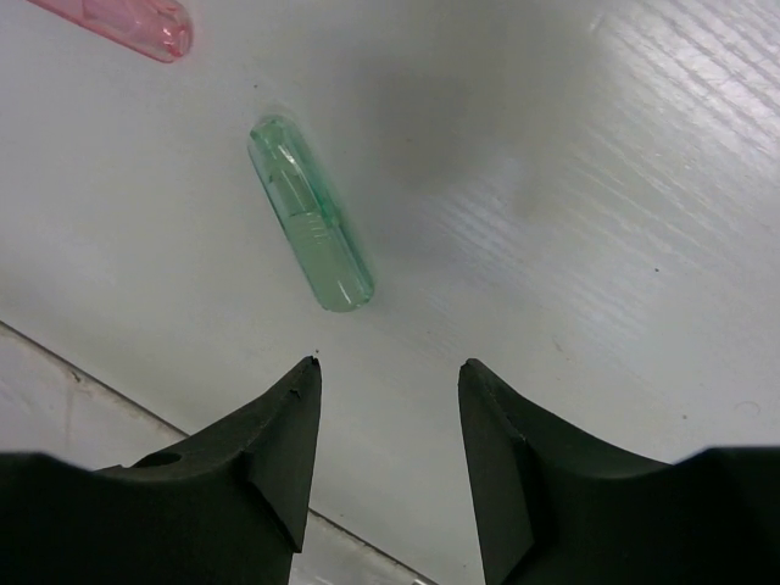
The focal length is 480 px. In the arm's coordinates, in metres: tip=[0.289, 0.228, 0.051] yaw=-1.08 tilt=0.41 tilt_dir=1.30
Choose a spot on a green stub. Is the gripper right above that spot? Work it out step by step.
Green stub: at (299, 191)
Going straight down, the gripper lands at: (438, 266)
Gap right in the image ≈ -0.055 m
Gap up in the image ≈ 0.031 m
Image right, in the arm's axes = (cos(yaw), sin(yaw)) = (cos(-1.08), sin(-1.08)) = (0.471, -0.882)
Image up, in the arm's axes = (-sin(yaw), cos(yaw)) = (0.882, 0.471)
Move = gap right × image right + gap up × image up = -0.055 × (0.471, -0.882) + 0.031 × (0.882, 0.471) = (0.001, 0.063) m
Target = tip + move = (0.289, 0.228) + (0.001, 0.063) = (0.290, 0.291) m
Length of the move = √(0.001² + 0.063²) = 0.063 m
Lined up (within 0.02 m)? 0.063 ≥ 0.02, so no
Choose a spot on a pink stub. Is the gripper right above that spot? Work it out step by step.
Pink stub: at (155, 27)
Going straight down, the gripper lands at: (438, 266)
Gap right in the image ≈ -0.105 m
Gap up in the image ≈ 0.087 m
Image right, in the arm's axes = (cos(yaw), sin(yaw)) = (cos(-1.08), sin(-1.08)) = (0.471, -0.882)
Image up, in the arm's axes = (-sin(yaw), cos(yaw)) = (0.882, 0.471)
Move = gap right × image right + gap up × image up = -0.105 × (0.471, -0.882) + 0.087 × (0.882, 0.471) = (0.027, 0.134) m
Target = tip + move = (0.289, 0.228) + (0.027, 0.134) = (0.316, 0.362) m
Length of the move = √(0.027² + 0.134²) = 0.137 m
Lined up (within 0.02 m)? 0.137 ≥ 0.02, so no
